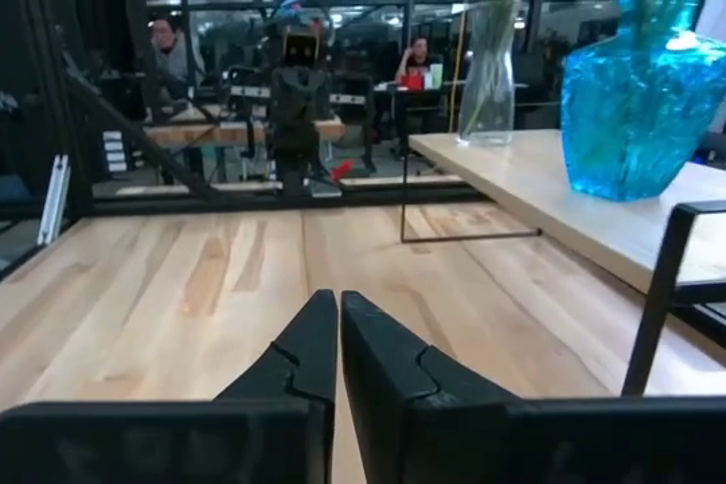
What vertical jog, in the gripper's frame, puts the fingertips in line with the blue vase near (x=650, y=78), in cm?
up 5.5
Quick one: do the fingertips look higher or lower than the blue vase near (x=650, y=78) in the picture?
lower
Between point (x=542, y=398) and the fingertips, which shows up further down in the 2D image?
point (x=542, y=398)
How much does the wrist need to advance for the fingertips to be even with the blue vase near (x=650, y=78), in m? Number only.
0.173
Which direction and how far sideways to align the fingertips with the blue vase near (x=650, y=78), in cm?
right 19.0
